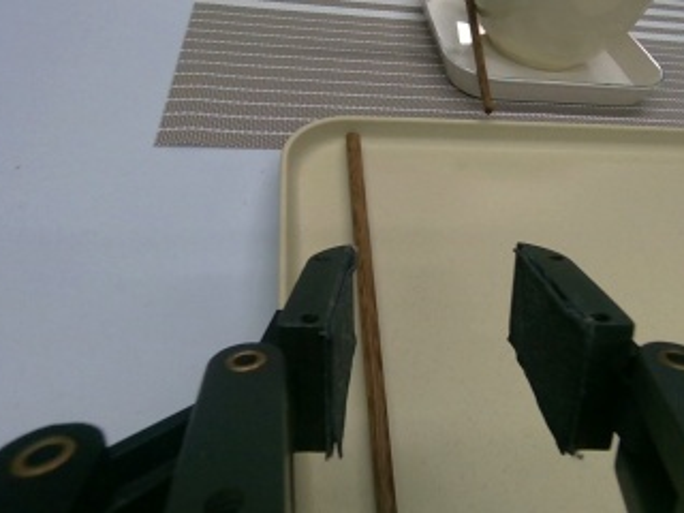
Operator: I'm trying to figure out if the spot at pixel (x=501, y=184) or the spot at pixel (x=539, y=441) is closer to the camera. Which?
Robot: spot at pixel (x=539, y=441)
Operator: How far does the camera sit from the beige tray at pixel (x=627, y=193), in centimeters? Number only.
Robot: 23.0
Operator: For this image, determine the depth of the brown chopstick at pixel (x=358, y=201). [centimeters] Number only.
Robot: 20.8
